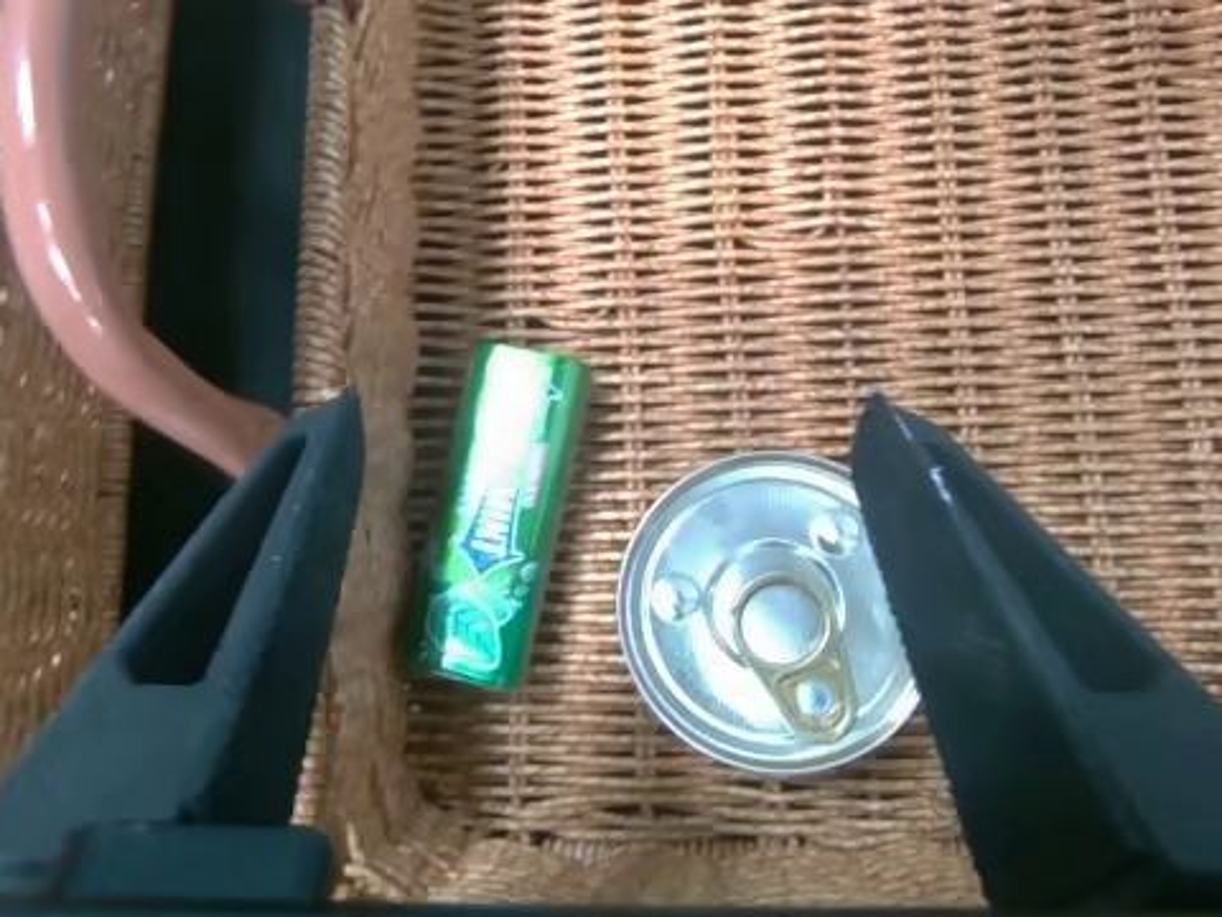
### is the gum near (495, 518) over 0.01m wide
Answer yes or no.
Yes.

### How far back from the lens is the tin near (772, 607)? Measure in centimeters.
16.8cm.

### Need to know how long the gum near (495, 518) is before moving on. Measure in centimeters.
Estimated 8.3cm.

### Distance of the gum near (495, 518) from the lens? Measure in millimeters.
202mm or so.

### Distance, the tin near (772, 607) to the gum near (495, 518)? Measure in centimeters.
The distance is about 6.9cm.

